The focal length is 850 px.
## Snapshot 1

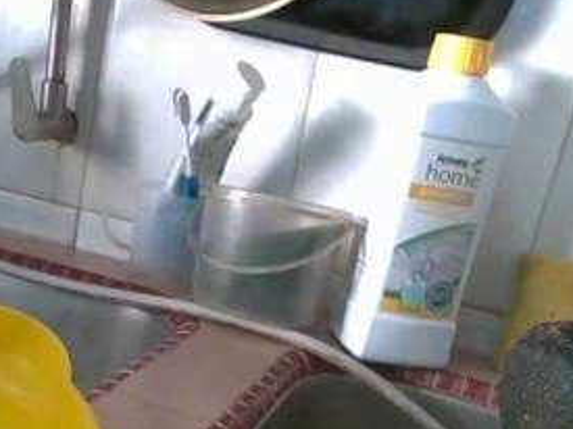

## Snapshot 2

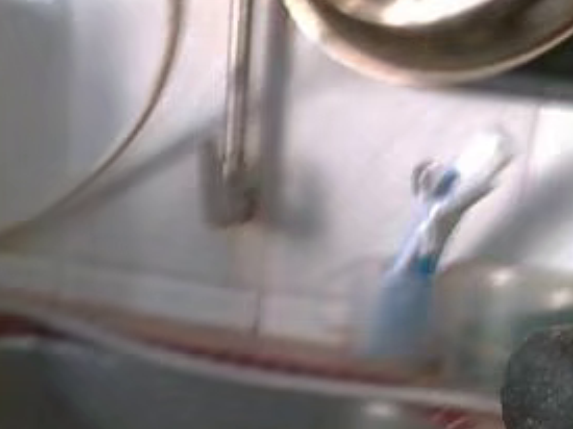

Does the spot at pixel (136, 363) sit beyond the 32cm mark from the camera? yes
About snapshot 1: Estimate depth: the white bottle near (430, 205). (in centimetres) 58
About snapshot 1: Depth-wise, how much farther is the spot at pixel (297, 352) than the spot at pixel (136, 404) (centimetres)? 14
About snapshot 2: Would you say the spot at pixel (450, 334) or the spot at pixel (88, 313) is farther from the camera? spot at pixel (88, 313)
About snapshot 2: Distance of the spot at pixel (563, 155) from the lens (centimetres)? 64
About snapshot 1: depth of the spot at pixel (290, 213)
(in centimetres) 58
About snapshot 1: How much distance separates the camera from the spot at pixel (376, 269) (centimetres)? 59
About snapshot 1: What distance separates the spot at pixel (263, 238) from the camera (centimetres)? 59
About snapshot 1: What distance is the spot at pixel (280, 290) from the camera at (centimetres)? 59
